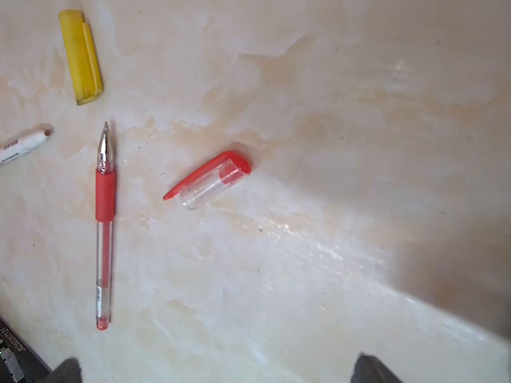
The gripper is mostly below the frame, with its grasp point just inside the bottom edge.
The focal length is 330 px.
(1) How far must the end effector move forward until its tips are level with the white pen at (30, 141)? Answer in a sentence.
Solution: That'd be 14.7 centimeters.
(2) pointing at the white pen at (30, 141): required horizontal and vertical move
Answer in a sentence.
Solution: Shift it 12.5 centimeters to the left and 1.6 centimeters up.
